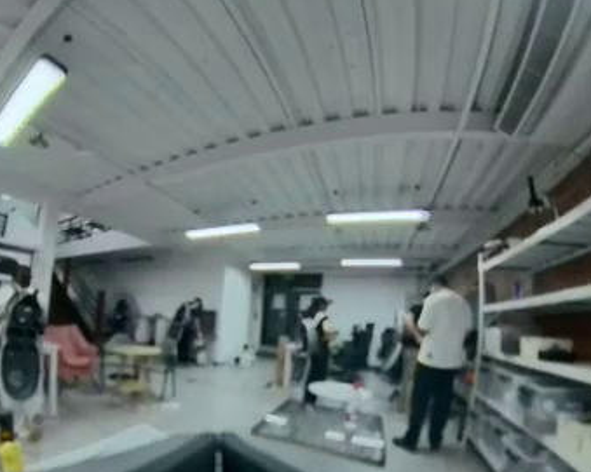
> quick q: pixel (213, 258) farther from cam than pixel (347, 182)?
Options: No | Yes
Yes
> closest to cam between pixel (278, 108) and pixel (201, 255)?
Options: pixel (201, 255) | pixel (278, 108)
pixel (278, 108)
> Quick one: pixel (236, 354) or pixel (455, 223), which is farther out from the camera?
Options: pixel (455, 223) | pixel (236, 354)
pixel (236, 354)
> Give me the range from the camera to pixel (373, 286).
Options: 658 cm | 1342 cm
658 cm
